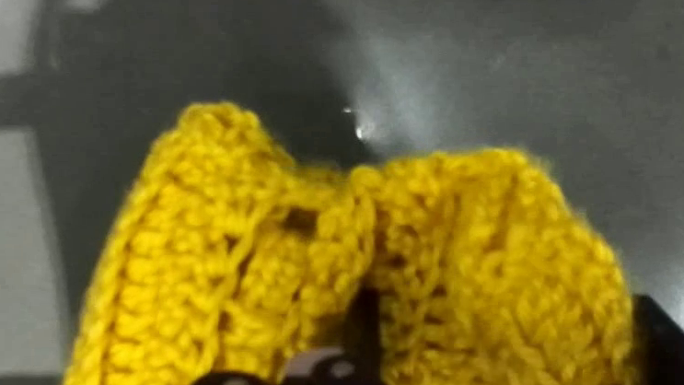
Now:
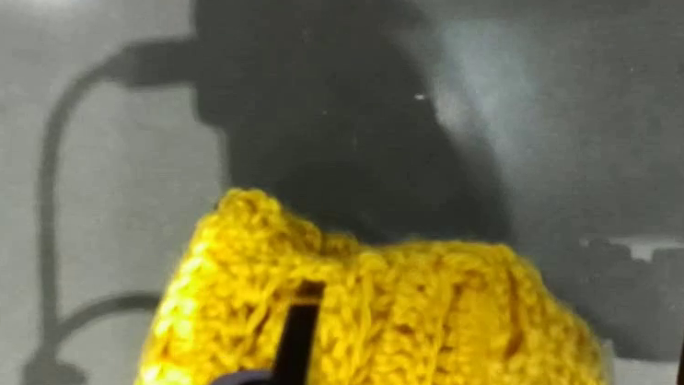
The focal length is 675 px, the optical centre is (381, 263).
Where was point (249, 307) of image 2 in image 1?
[231, 238]
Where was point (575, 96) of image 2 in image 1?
[579, 19]
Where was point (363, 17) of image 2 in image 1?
out of view
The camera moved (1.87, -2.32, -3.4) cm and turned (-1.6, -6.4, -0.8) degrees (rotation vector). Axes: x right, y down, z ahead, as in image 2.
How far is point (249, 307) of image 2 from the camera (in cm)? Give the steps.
Same point in image 1: (231, 238)
Lens distortion: small
Without the rotation = (231, 238) rotated by (1.6, 6.4, 0.8) degrees = (309, 218)
Disparity in y = 218 − 307 = -89 px
Pixels from centre = 218 − 263 = -45 px
Depth = (focal length × move down − pixels from centre × move ahead) ÷ disparity = (675 × (-2.32) − (-45) × (-3.4)) ÷ (-89) = (-1566 − 153) ÷ (-89) = -1719 ÷ (-89) = 19.3 cm
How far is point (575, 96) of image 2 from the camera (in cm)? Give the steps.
Same point in image 1: (579, 19)
Lens distortion: small
Without the rotation = (579, 19) rotated by (1.6, 6.4, 0.8) degrees = (670, -10)
Disparity in y = -10 − 96 = -106 px
Pixels from centre = -10 − 263 = -273 px
Depth = (focal length × move down − pixels from centre × move ahead) ÷ disparity = (675 × (-2.32) − (-273) × (-3.4)) ÷ (-106) = (-1566 − 928.2) ÷ (-106) = -2494.2 ÷ (-106) = 23.5 cm
